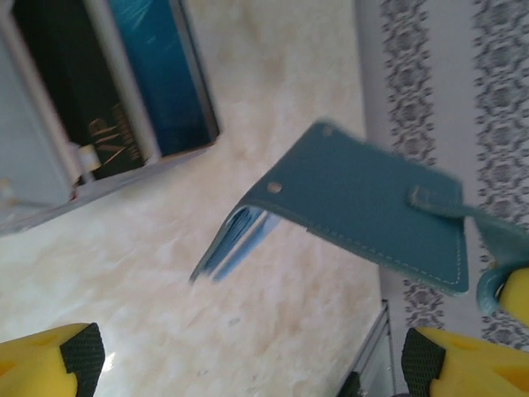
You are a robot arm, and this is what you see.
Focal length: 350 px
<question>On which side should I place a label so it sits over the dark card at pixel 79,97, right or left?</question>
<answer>left</answer>
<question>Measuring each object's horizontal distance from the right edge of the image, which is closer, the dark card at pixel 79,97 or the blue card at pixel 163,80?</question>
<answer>the blue card</answer>
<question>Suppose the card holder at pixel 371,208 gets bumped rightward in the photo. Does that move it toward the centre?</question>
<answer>no</answer>
